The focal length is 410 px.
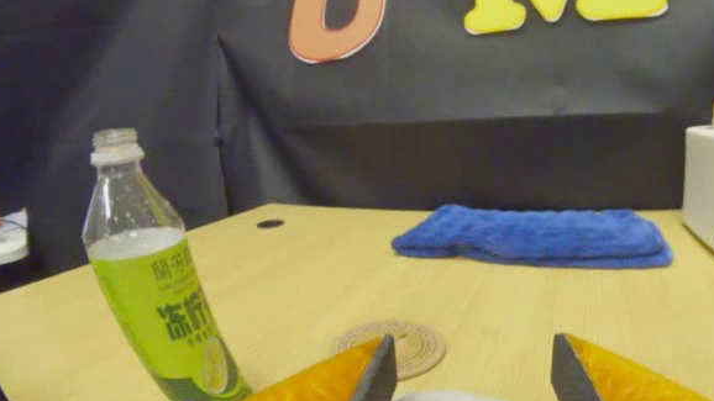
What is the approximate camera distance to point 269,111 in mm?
932

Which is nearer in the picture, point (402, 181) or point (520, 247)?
point (520, 247)

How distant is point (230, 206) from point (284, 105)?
373mm

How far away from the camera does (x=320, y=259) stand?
54.2cm

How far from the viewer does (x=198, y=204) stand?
1.03m

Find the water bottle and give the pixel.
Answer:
(159, 293)

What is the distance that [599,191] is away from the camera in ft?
1.74

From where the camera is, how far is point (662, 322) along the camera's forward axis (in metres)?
0.24

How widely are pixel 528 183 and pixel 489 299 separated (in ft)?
1.04

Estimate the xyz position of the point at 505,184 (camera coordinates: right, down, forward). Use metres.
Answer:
(0.248, -0.029, 0.624)

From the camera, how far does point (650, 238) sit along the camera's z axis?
0.36m

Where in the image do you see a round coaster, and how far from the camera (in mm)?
(407, 344), 296 mm

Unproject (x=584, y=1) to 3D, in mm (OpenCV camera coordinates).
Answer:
(337, -358, 467)

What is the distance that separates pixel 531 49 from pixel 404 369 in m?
0.56

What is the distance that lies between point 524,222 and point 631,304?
244 millimetres

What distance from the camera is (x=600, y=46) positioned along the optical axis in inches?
18.48

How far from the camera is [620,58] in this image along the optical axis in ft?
1.49

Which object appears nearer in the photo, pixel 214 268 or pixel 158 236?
pixel 158 236

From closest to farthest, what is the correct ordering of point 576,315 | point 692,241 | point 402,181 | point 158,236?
point 158,236 → point 576,315 → point 692,241 → point 402,181
